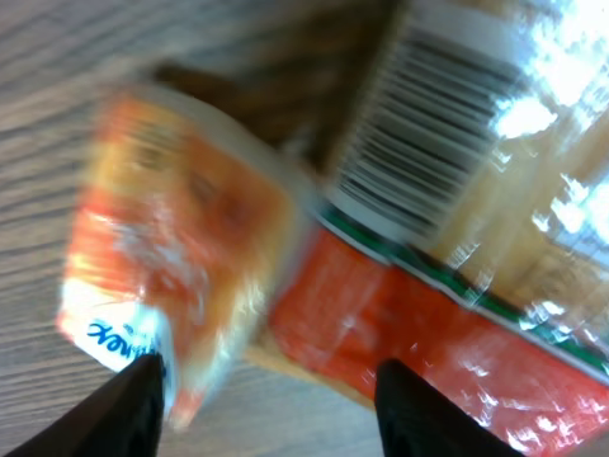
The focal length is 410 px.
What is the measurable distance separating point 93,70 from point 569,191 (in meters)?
0.110

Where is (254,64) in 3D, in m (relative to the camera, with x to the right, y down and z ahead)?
(-0.013, -0.042, 0.103)

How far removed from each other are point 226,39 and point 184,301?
2.56 inches

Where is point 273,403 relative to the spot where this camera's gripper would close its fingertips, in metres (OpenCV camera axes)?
(-0.005, 0.037, 0.074)

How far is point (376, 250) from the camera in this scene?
0.090m

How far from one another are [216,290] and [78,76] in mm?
67

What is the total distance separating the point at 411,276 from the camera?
8.9cm

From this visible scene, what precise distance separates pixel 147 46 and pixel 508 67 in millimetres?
81

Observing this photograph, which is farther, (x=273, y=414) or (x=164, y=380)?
(x=273, y=414)

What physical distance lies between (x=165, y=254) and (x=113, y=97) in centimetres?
4.6

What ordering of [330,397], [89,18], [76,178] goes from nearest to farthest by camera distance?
1. [89,18]
2. [76,178]
3. [330,397]

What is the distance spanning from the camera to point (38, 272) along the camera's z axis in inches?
5.22

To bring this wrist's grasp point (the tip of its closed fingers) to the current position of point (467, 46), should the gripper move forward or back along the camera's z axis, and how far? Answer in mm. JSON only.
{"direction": "back", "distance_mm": 22}

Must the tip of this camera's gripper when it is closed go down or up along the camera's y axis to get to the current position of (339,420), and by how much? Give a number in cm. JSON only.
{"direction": "down", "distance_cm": 4.6}

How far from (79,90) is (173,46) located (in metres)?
0.029

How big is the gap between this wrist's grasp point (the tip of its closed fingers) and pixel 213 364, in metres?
0.018

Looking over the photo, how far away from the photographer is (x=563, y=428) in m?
0.095

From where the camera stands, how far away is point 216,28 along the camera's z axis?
99 mm

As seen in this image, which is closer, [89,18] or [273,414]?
[89,18]

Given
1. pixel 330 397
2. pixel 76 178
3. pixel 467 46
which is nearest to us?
pixel 467 46

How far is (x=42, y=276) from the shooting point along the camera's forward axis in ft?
0.437

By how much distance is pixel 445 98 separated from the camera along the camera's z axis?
77 mm

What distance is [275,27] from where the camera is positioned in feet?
0.325

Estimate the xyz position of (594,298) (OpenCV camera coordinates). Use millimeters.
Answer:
(56, 14, 83)

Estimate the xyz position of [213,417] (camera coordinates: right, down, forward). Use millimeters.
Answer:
(-39, 80, 172)

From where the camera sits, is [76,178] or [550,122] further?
[76,178]

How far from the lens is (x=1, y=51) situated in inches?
3.87
